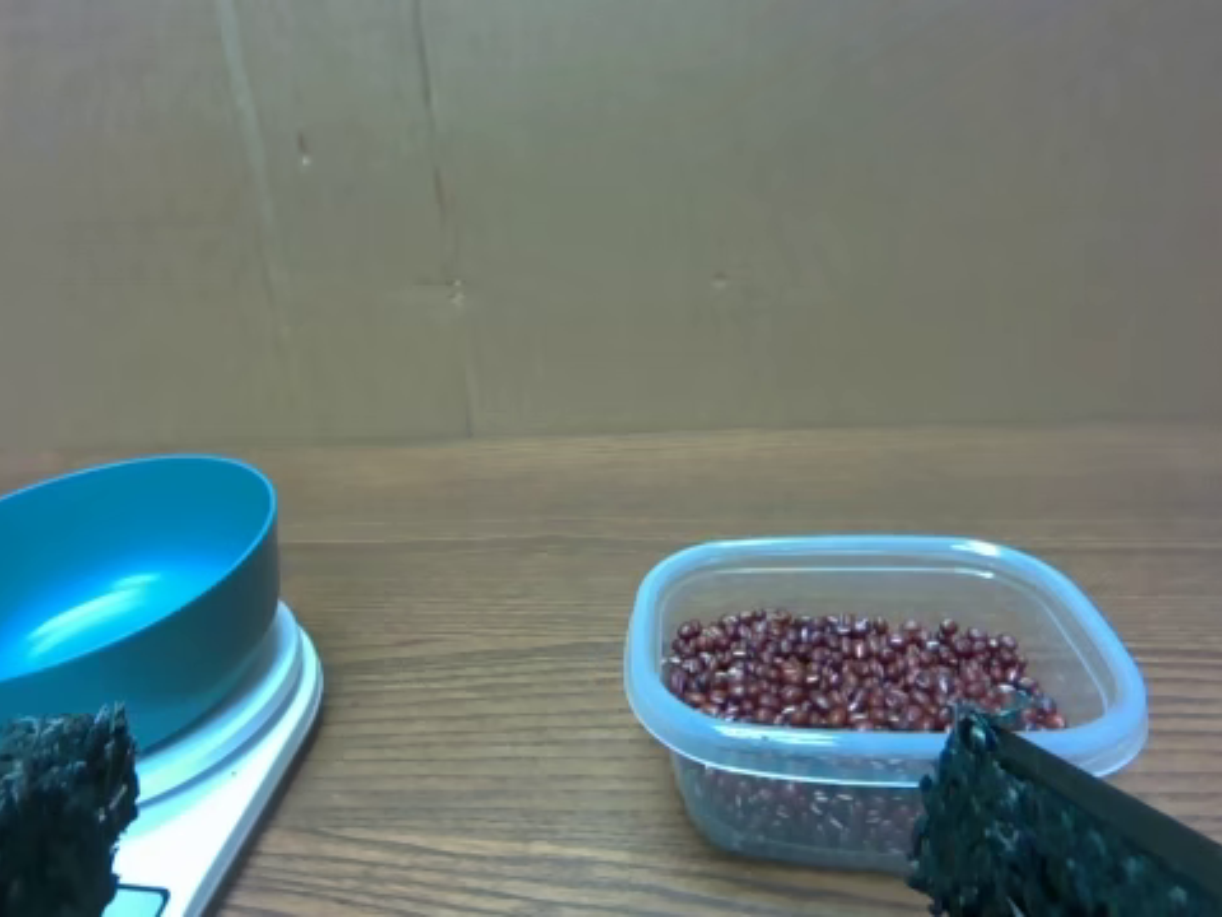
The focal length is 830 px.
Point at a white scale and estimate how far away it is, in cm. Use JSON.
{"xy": [210, 775], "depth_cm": 31.7}
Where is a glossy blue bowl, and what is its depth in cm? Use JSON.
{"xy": [80, 599], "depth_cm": 39.6}
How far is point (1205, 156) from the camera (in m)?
0.498
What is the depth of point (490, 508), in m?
0.544
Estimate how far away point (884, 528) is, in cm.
47.2
